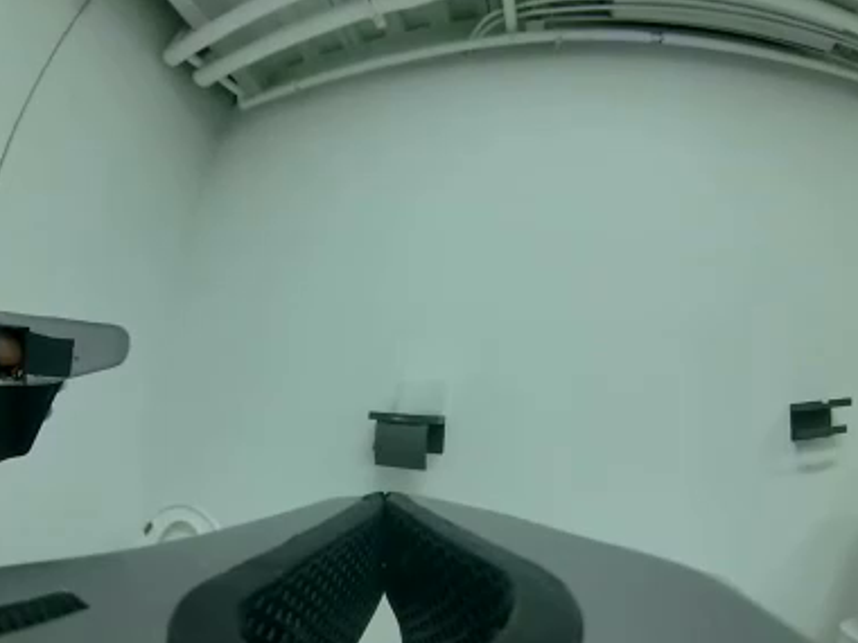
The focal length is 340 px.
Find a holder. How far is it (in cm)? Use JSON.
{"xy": [405, 434], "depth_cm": 78.6}
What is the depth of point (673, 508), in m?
0.624
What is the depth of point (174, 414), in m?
1.137
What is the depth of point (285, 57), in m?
1.460
